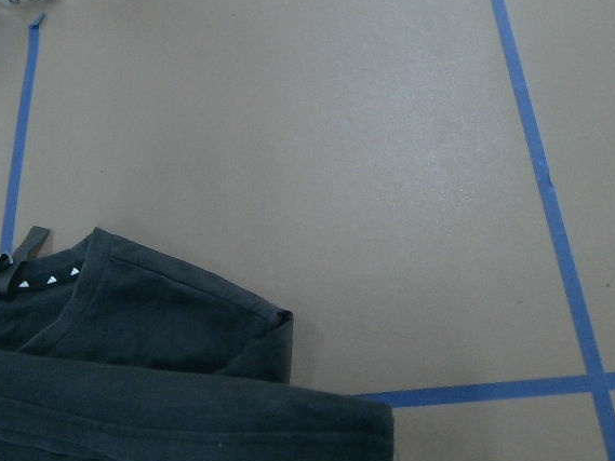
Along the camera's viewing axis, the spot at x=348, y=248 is 34 centimeters out.
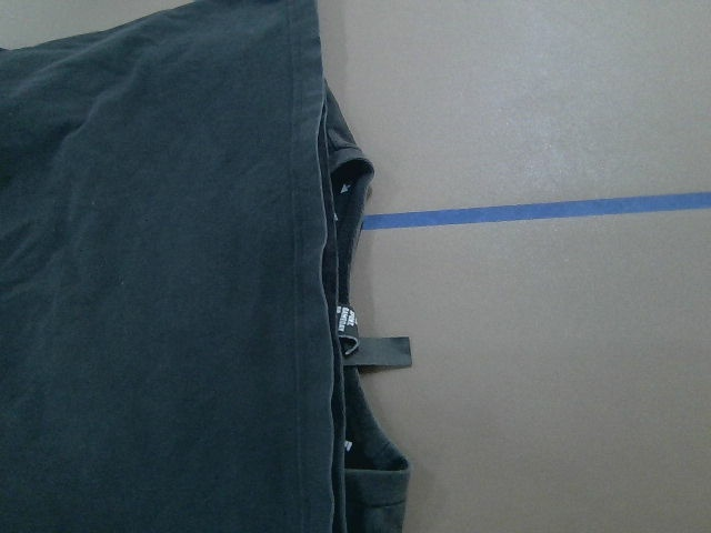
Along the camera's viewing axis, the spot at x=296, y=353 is 28 centimeters out.
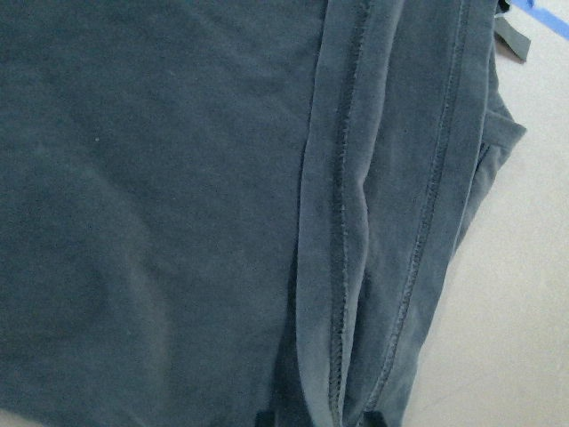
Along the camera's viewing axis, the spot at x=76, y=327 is 16 centimeters out.
